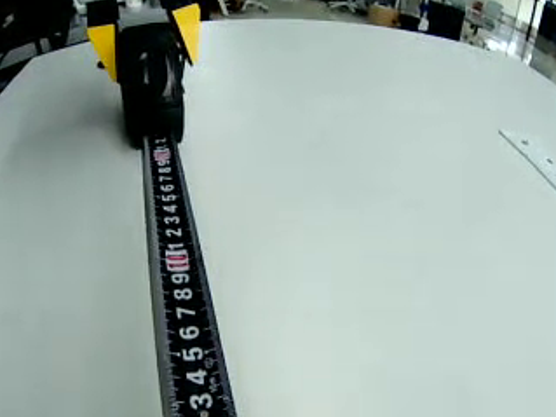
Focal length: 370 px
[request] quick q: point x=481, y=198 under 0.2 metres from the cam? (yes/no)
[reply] No
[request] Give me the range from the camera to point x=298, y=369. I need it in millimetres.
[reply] 144 millimetres
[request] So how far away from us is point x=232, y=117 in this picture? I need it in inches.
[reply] 11.9 inches
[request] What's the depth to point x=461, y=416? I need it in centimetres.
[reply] 13.2 centimetres
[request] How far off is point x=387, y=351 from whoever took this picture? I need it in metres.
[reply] 0.154 metres
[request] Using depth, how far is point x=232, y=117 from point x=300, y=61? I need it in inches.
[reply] 7.1 inches
